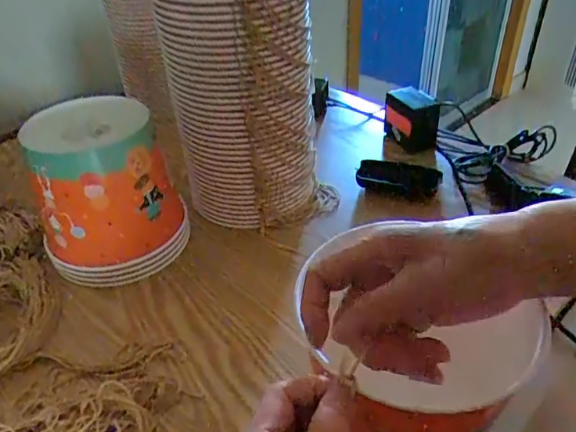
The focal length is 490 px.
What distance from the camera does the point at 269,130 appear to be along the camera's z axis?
0.535 metres

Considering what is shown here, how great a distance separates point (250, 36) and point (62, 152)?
0.226 meters

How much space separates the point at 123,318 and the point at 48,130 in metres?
0.209

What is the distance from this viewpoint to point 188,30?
0.472 meters

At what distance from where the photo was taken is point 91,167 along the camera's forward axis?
0.490 metres

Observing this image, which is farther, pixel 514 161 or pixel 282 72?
pixel 514 161

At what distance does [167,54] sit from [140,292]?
259mm

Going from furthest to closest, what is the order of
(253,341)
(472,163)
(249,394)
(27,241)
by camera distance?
(472,163), (27,241), (253,341), (249,394)

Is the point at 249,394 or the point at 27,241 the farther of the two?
the point at 27,241

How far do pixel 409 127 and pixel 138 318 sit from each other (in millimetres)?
489

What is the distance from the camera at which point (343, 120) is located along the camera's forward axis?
2.767ft

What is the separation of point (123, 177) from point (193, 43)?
0.491 feet

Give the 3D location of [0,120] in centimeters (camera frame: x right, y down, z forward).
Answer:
(-65.5, -21.7, 110.9)

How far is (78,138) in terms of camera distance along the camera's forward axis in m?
0.510

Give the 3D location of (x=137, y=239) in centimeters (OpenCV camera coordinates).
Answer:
(-16.2, 2.6, 52.3)

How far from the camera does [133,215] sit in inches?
20.19

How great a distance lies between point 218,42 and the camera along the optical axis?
469mm

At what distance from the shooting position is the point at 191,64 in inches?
19.66

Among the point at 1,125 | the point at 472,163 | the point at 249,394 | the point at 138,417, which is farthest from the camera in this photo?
the point at 1,125

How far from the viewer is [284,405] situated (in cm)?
26.4

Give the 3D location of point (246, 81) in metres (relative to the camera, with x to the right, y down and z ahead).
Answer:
(-0.042, -0.136, 0.493)

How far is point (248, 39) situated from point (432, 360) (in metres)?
0.338
